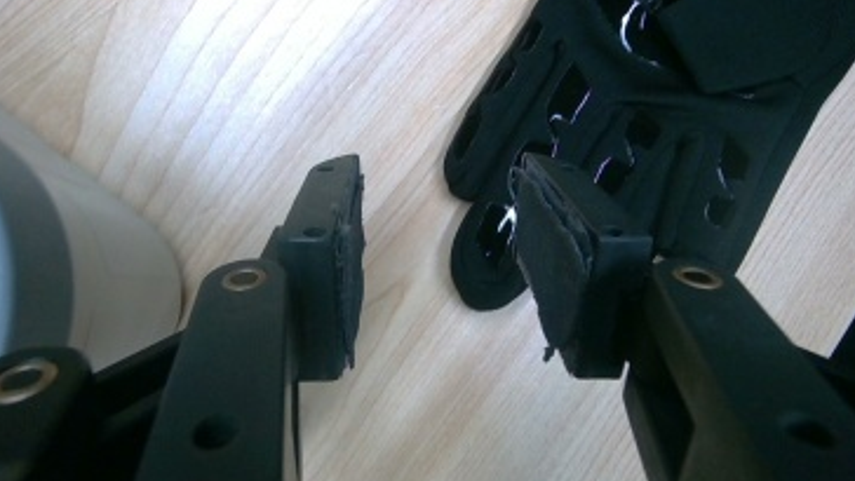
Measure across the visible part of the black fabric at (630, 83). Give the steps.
Physical size ≈ 9.4 cm
Endpoints: (527, 23), (782, 172)
Size in the image = √((782 - 527)² + (172 - 23)²) = 295 px
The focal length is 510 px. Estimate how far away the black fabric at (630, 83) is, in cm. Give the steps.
Depth = focal length × physical size / size in the image = 510 × 9.4 / 295 = 16.3 cm
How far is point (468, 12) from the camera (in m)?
0.175
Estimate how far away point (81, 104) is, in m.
0.165
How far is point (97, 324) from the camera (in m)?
0.099
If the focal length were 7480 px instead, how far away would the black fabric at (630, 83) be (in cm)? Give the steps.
Depth = focal length × physical size / size in the image = 7480 × 9.4 / 295 = 238.3 cm
